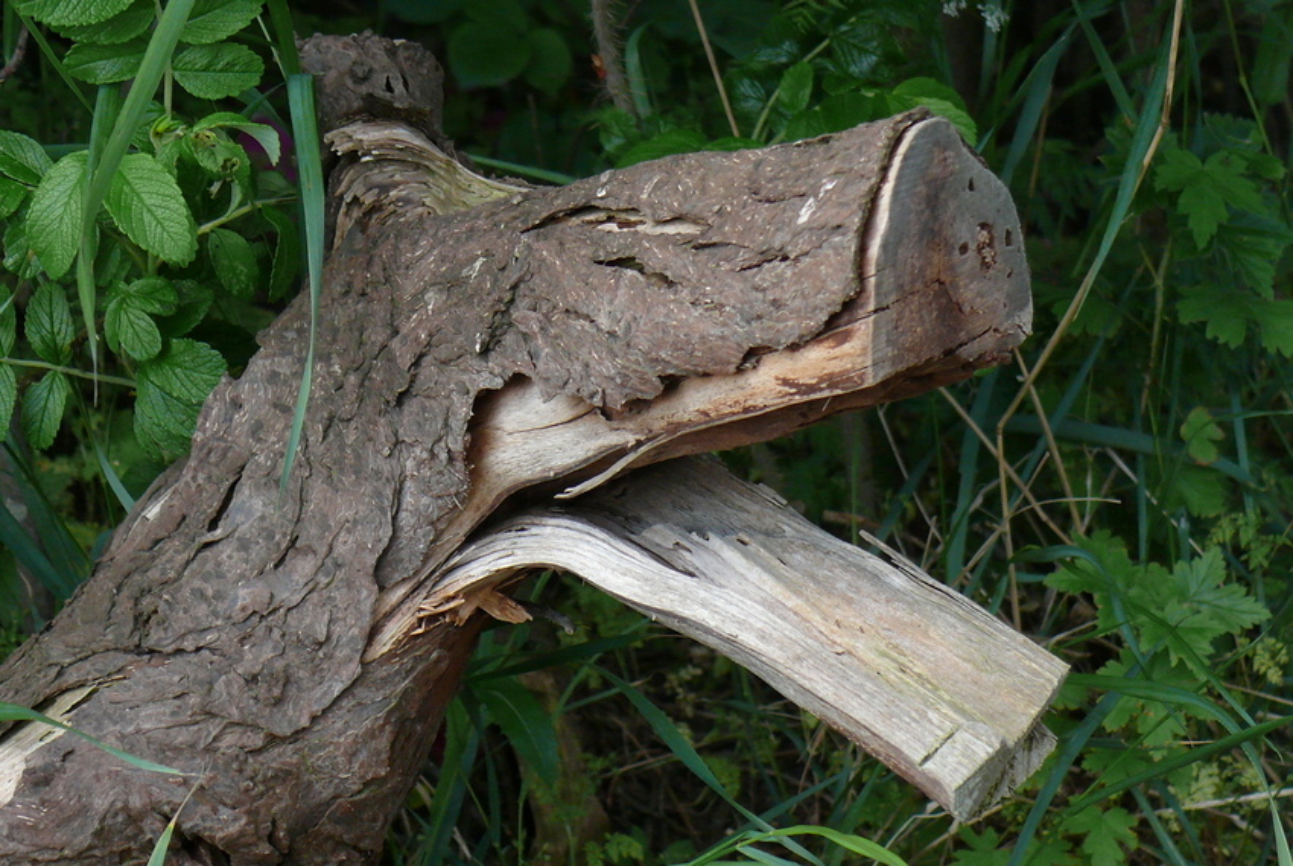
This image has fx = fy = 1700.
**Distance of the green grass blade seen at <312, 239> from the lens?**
about 60.8 centimeters

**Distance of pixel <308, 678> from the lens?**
about 65.5 centimeters

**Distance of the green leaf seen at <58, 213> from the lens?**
about 63.9 centimeters

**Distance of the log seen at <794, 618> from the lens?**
about 59.9 centimeters

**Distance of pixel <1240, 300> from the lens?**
about 84.3 centimeters

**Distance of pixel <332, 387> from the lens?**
about 65.6 centimeters

